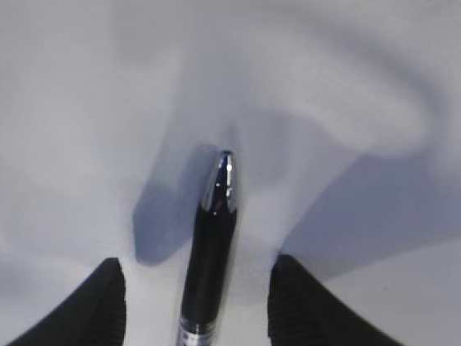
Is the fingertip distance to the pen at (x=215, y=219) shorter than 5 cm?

Yes

